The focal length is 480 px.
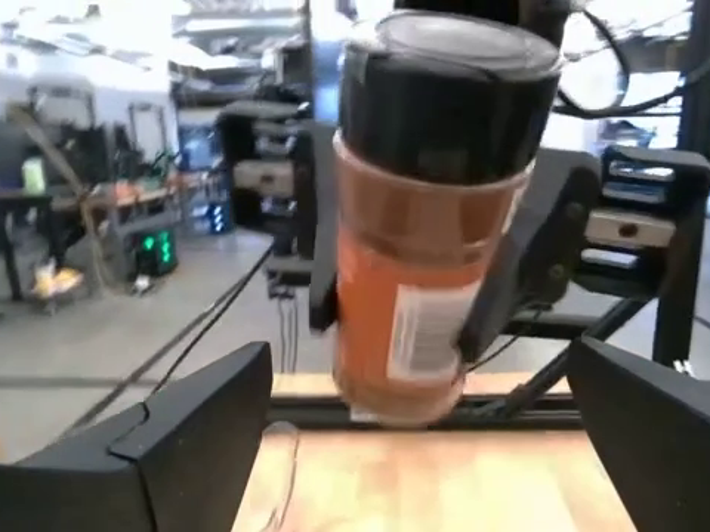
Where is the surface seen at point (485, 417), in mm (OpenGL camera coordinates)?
(185, -215, -668)

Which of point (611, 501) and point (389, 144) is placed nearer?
point (389, 144)

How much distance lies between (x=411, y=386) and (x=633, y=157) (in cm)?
11.0

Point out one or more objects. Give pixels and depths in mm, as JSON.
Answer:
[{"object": "jar", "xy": [429, 222], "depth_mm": 95}]

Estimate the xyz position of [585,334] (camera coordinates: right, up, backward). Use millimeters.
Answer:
(313, -94, -637)

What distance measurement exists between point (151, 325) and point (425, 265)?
3.772m

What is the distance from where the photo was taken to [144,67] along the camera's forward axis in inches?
198.33

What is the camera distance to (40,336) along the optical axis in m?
3.419

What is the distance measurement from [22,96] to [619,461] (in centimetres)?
578.2

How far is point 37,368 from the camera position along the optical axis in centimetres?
291.7

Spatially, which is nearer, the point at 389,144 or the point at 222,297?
the point at 389,144

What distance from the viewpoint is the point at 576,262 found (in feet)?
0.561

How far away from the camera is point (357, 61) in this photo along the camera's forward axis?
0.086 m

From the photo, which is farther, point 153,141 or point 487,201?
point 153,141

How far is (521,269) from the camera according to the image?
0.138 meters

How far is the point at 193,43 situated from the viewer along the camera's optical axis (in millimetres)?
5115

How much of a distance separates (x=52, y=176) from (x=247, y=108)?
4.469 m

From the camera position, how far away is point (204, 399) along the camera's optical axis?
7.6cm
